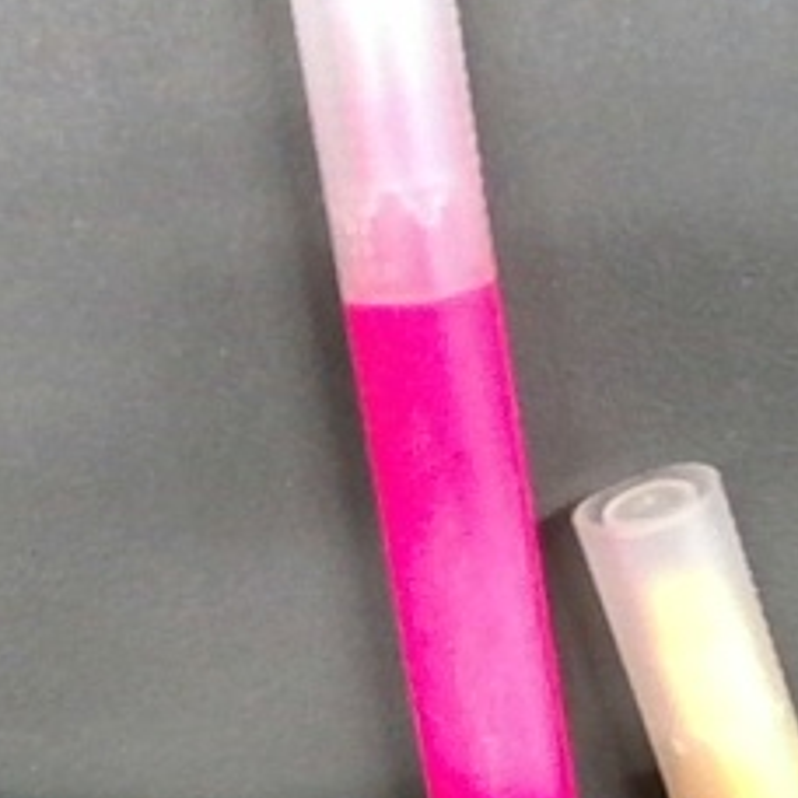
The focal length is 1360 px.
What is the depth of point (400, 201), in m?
0.126
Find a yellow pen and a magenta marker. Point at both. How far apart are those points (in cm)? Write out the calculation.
Yellow pen: at (729, 719), depth ≈ 13.6 cm
Magenta marker: at (449, 558), depth ≈ 13.0 cm
Difference in the image plane ≈ 3.3 cm
Depth difference = 13.6 − 13.0 = 0.6 cm
Straight-line distance = √(difference in the image plane² + depth difference²) = √(3.3² + 0.6²) = 3.4 cm
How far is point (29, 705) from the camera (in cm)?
14.6
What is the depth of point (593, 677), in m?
0.146
